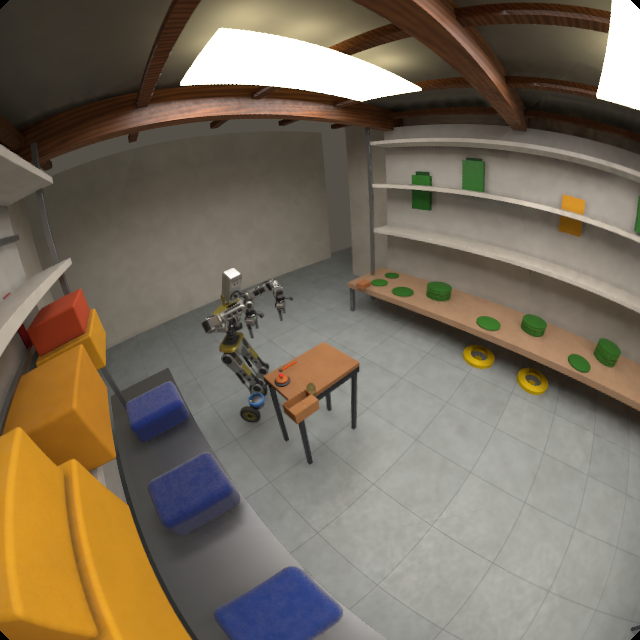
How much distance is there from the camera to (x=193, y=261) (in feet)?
15.06

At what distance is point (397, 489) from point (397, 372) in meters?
1.45

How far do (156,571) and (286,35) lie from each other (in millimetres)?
3936

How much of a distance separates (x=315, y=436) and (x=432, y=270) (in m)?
3.04

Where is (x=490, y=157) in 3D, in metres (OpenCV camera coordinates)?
(2.156, -2.055, 2.481)

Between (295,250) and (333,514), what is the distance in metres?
5.46

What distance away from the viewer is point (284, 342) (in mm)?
3719

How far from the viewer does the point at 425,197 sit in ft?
11.17

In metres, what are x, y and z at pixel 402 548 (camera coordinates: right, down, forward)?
(0.580, 1.605, 1.344)

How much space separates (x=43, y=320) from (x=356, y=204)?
5.07 meters

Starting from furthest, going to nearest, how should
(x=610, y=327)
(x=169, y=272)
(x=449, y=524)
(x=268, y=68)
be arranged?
1. (x=169, y=272)
2. (x=610, y=327)
3. (x=449, y=524)
4. (x=268, y=68)

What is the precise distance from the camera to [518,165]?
2.25 metres

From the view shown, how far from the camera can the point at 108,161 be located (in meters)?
2.84

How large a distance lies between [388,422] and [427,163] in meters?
3.44

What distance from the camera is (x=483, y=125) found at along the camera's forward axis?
7.606ft

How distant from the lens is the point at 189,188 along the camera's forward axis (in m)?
4.02

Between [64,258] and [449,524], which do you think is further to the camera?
[64,258]

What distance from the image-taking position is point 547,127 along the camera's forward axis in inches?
72.68

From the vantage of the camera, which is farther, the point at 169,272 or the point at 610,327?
the point at 169,272

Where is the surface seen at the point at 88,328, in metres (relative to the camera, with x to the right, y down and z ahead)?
(-1.335, 0.049, 1.146)

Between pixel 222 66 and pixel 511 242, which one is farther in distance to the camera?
pixel 511 242

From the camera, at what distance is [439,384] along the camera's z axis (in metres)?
2.74

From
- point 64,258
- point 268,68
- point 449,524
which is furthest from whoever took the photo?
point 64,258
